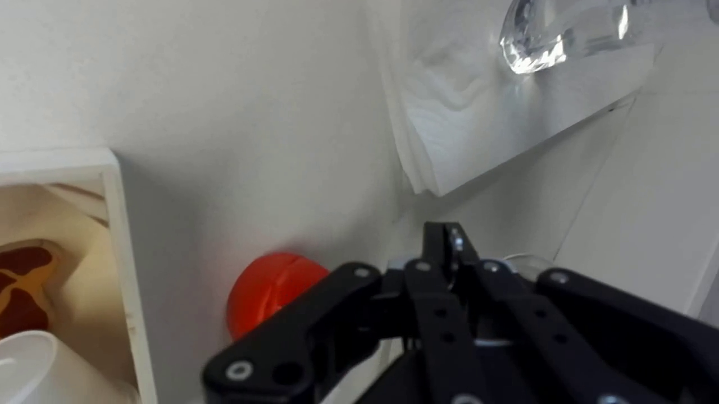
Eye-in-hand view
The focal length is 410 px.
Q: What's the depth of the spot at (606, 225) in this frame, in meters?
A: The range from the camera to the spot at (606, 225) is 0.351 m.
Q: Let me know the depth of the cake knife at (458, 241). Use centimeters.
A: Along the camera's viewing axis, the cake knife at (458, 241) is 14.7 cm out.
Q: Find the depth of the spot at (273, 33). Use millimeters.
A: Looking through the camera, the spot at (273, 33) is about 196 mm away.
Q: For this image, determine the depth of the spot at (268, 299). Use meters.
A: From the lens, the spot at (268, 299) is about 0.174 m away.
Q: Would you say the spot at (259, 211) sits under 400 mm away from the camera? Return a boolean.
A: true
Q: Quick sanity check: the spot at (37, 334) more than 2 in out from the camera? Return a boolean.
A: true
